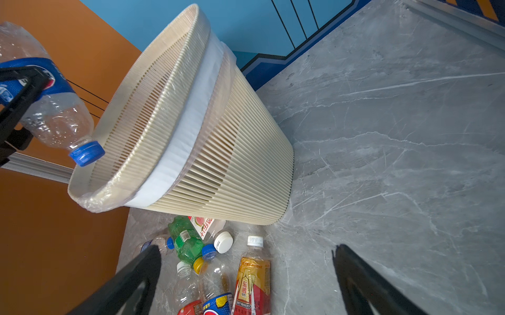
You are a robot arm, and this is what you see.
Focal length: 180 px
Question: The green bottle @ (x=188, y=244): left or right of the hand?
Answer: Left.

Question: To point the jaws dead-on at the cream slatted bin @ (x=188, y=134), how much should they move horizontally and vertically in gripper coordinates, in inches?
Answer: Left 2.1in, then up 1.1in.

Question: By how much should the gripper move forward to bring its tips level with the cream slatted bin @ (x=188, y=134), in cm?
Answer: 9.5cm.

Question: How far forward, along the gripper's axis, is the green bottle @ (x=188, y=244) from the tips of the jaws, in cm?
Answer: 21.9cm.

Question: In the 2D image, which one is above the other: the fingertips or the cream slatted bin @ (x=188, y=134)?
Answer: The cream slatted bin @ (x=188, y=134).

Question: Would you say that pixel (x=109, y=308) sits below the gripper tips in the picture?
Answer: Yes.

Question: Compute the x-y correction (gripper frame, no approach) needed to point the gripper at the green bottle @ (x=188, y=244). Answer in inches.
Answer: Left 5.2in, then down 10.9in.

